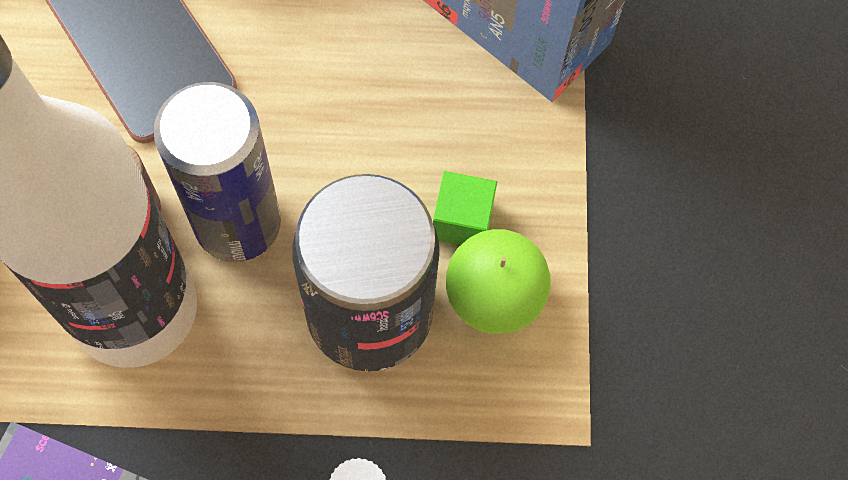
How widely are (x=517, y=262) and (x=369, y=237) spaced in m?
0.108

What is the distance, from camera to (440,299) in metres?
0.694

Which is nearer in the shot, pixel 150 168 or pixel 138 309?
pixel 138 309

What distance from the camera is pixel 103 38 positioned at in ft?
2.437

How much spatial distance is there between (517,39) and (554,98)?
4.9 centimetres

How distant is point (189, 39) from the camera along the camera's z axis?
2.441ft

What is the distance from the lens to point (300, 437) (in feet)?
2.178

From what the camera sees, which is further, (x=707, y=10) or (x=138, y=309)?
(x=707, y=10)

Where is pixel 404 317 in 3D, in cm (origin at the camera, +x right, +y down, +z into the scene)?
(-1.0, 4.0, 59.2)

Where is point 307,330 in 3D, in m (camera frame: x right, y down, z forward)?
(-0.069, 0.054, 0.685)

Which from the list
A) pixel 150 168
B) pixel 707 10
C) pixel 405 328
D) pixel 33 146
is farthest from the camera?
pixel 707 10

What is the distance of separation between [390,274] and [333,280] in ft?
0.092

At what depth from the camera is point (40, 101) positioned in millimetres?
458

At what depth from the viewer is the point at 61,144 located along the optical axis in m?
0.473

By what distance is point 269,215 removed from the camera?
665 mm

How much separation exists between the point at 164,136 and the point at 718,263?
343mm

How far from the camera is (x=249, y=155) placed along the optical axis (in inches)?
22.99
